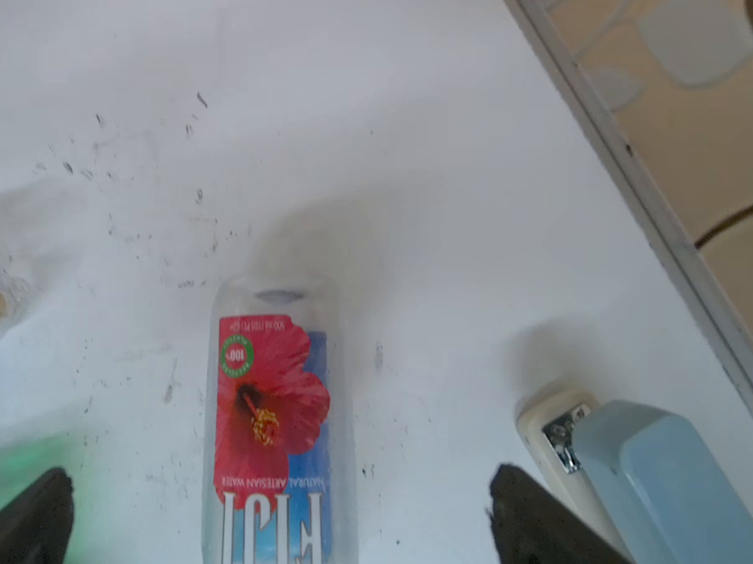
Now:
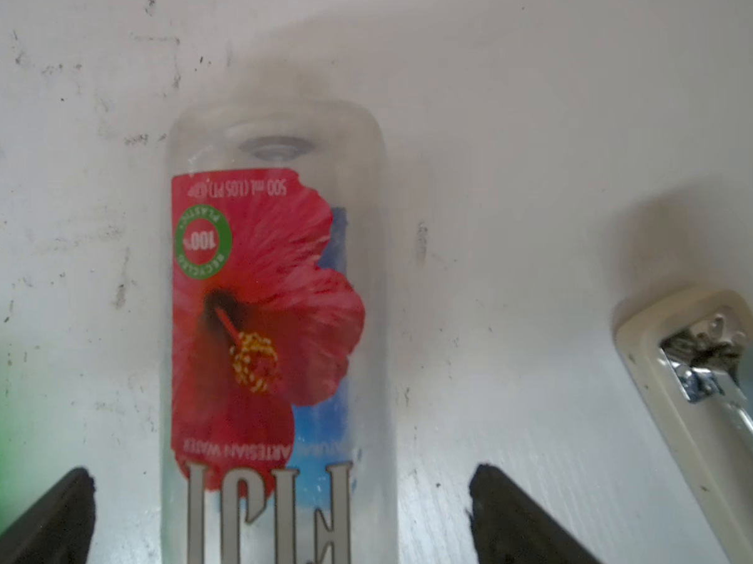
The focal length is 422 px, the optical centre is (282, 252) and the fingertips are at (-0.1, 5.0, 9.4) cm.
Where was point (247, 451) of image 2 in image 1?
[260, 482]
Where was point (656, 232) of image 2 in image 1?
[538, 352]
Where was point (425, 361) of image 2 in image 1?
[384, 443]
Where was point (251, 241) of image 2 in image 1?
[264, 355]
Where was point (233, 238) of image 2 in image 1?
[254, 354]
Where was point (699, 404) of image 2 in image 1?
[575, 475]
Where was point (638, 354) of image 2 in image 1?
[529, 437]
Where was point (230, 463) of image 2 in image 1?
[249, 490]
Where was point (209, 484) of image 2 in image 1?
[237, 505]
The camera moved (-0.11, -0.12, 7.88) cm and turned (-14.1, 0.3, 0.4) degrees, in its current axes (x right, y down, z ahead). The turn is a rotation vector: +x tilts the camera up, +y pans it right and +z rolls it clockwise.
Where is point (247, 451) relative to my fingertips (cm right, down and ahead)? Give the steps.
In image 1: (260, 482)
Lens distortion: small, but non-square pixels can throw off triangulation
Estimated depth: about 9.4 cm
Right of the camera: about -0.8 cm
Down from the camera: about 4.2 cm
Offset = (right, down, depth) - fingertips = (-0.8, 4.2, 9.4) - (-0.1, 5.0, 9.4) = (-0.7, -0.8, 0.0) cm
Between the fingers? yes
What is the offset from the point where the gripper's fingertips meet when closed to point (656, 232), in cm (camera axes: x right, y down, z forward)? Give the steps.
In image 1: (538, 352)
Lens distortion: small
Without the rotation = (538, 352) rotated by (14.1, -0.3, -0.4) degrees = (529, 244)
Shift in x = 529 - 656 = -127 px
Pixels from centre = 529 - 282 = 247 px
Depth = (focal length * move right - pixels from centre * move ahead) / shift = (422 * (-0.11) - 247 * 7.88) / (-127) = (-46.42 - 1946.36) / (-127) = -1992.78 / (-127) = 15.7 cm
Right of the camera = (x - centre x) * depth / focal length = (656 - 282) * 15.7 / 422 = 13.9 cm
Down from the camera = (y - centre y) * depth / focal length = (232 - 252) * 15.7 / 422 = -0.7 cm
Offset = (right, down, depth) - fingertips = (13.9, -0.7, 15.7) - (-0.1, 5.0, 9.4) = (14.0, -5.7, 6.3) cm
Between the fingers? no
